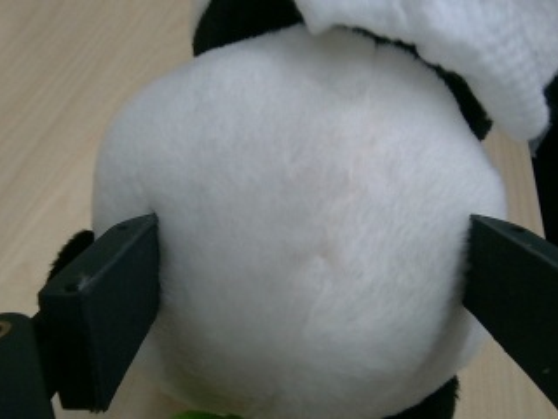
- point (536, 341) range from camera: 69 mm.
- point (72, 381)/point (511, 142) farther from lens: Point (511, 142).
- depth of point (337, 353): 77 mm.
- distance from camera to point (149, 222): 84 mm.
